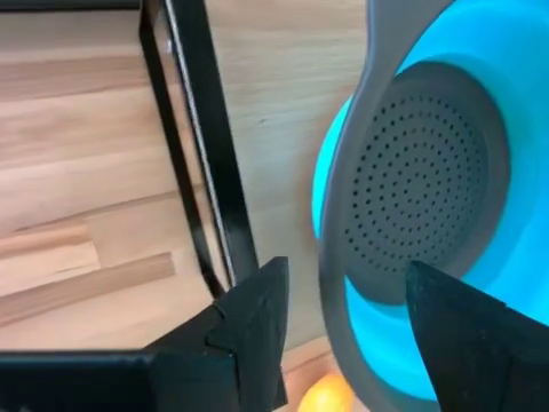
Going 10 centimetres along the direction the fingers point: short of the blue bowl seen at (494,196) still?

yes

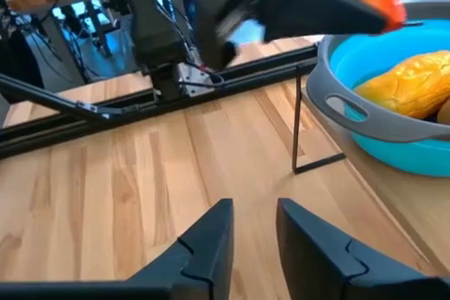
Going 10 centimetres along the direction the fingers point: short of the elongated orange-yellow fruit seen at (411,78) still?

yes

